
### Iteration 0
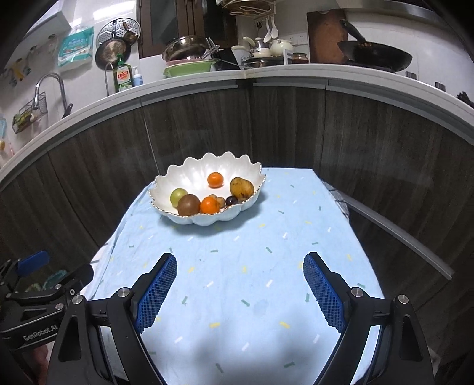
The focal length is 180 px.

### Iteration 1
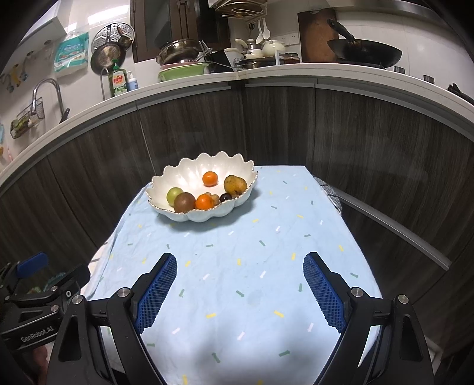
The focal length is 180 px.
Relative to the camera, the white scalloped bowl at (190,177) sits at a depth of 0.534 m.
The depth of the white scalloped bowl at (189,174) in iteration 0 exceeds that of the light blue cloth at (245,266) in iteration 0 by 0.217 m.
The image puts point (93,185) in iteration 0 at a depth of 0.507 m.
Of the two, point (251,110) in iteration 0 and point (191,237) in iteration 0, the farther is point (251,110) in iteration 0.
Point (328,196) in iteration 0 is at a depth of 0.419 m.
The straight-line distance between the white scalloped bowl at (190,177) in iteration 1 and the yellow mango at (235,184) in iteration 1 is 0.184 m.
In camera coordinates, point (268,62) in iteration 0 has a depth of 0.930 m.
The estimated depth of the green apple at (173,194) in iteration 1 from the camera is 0.426 m.
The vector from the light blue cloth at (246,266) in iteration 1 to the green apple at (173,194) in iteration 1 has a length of 0.250 m.
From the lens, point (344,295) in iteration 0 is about 0.066 m away.
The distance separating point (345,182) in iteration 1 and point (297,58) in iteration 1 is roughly 0.838 m.
